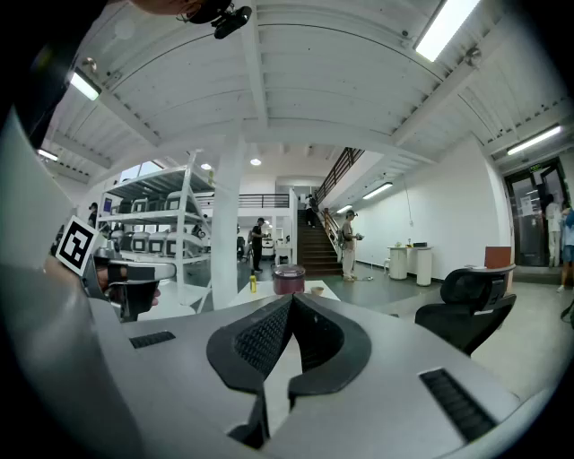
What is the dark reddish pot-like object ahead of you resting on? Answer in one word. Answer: Table
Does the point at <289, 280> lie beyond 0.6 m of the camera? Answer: yes
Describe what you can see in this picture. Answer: Past the black-tipped gripper is a bright white room with metal shelving, a staircase, a black office chair, a dark red pot-like object on a table and a few people standing about.
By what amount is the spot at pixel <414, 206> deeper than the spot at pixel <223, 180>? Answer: about 1.09 m
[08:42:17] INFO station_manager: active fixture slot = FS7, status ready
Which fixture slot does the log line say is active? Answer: The active fixture slot is FS7.
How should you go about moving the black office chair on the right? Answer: Push it slowly and steadily, making sure nobody is in its way.
